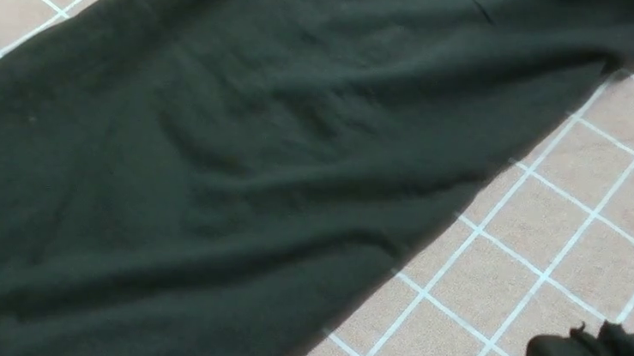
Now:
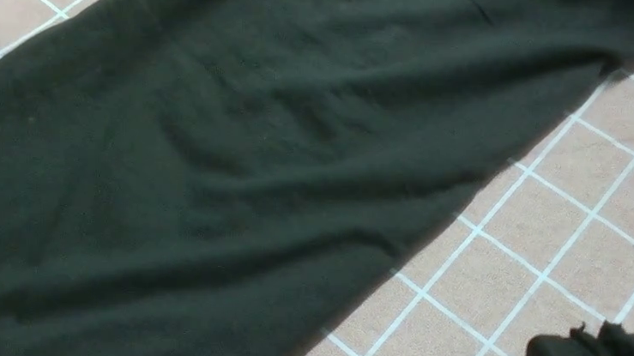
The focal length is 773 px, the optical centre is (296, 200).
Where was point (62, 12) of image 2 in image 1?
[62, 11]
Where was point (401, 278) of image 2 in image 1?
[403, 278]
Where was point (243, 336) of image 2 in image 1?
[244, 336]
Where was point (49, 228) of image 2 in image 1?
[50, 228]
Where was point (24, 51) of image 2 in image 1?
[25, 51]
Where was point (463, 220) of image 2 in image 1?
[464, 220]
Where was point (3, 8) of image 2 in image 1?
[3, 7]
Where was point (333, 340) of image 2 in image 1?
[334, 339]
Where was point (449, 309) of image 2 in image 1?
[451, 309]
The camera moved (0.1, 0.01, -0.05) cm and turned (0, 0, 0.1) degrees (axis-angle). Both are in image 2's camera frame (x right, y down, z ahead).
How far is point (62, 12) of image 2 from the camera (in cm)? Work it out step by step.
Same point in image 1: (62, 11)
Lens distortion: small
With the camera's turn undone = (62, 11) rotated by (0, 0, -0.1) degrees = (62, 11)
Shift in y = 11 - 12 = -1 px, too small to triangulate
Estimated depth ~ 48.3 cm
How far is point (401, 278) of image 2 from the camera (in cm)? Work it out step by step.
Same point in image 1: (403, 278)
Lens distortion: small
With the camera's turn undone = (403, 278) rotated by (0, 0, -0.1) degrees = (403, 278)
Shift in x = 403 - 401 = 2 px, too small to triangulate
Estimated depth ~ 39.5 cm
